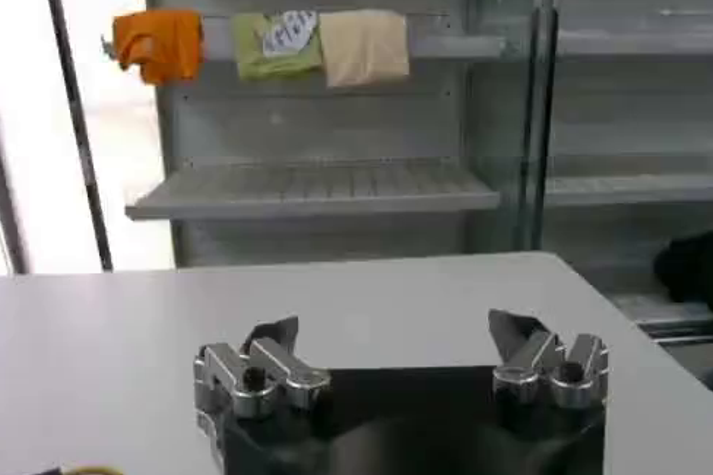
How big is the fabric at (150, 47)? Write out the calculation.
Physical size ≈ 18.2 cm
Edge pixels: (116, 50), (201, 43)
Size in the image = √((201 − 116)² + (50 − 43)²) = 85 px
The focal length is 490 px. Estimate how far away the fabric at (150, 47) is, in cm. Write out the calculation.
Distance = focal length × physical size ÷ size in the image = 490 × 18.2 ÷ 85 = 104.9 cm
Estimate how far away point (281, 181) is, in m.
1.323
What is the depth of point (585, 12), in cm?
147.5
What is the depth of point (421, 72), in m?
1.458
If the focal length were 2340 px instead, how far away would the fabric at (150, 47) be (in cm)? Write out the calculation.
Distance = focal length × physical size ÷ size in the image = 2340 × 18.2 ÷ 85 = 501.0 cm
